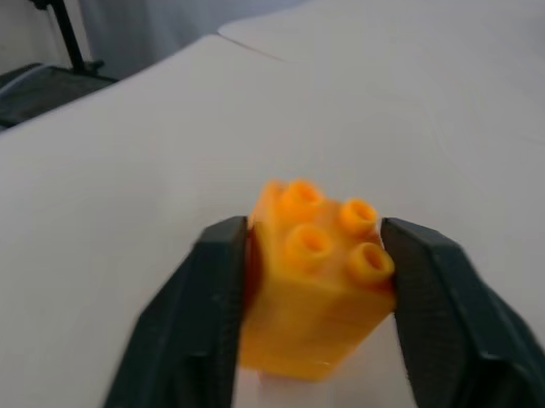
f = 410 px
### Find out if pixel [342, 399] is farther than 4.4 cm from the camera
Yes.

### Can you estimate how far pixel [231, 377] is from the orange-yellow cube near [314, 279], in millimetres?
25 mm.

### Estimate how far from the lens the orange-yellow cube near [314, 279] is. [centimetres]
8.5 cm.

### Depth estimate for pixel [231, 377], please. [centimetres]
7.4 cm.

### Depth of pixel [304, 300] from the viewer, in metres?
0.087 m.

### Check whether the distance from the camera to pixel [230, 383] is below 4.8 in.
Yes.

